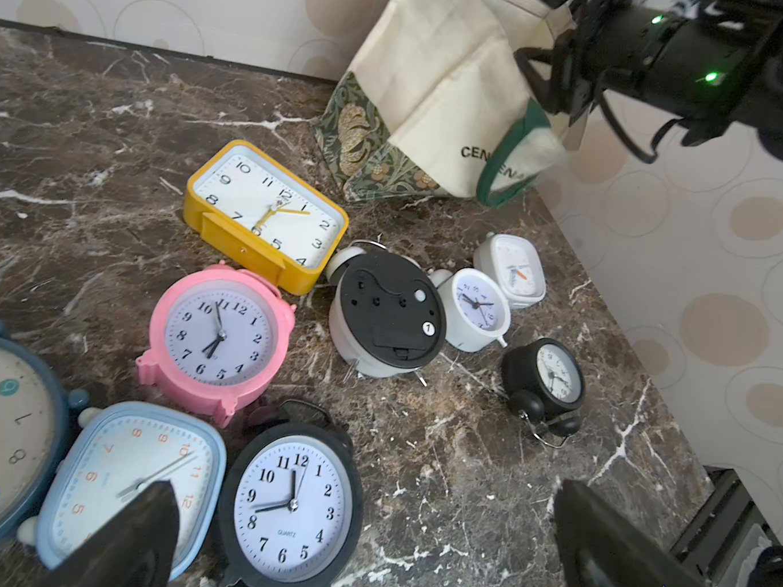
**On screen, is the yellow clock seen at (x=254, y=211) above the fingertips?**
Yes.

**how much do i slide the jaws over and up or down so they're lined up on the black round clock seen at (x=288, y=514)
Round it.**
Left: 6 centimeters, down: 17 centimeters.

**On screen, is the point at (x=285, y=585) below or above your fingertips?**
Below.

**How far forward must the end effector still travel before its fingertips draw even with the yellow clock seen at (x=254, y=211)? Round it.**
31 centimeters.

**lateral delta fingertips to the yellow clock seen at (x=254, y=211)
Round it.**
Left: 11 centimeters.

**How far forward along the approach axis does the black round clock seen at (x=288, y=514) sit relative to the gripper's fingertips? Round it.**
11 centimeters.

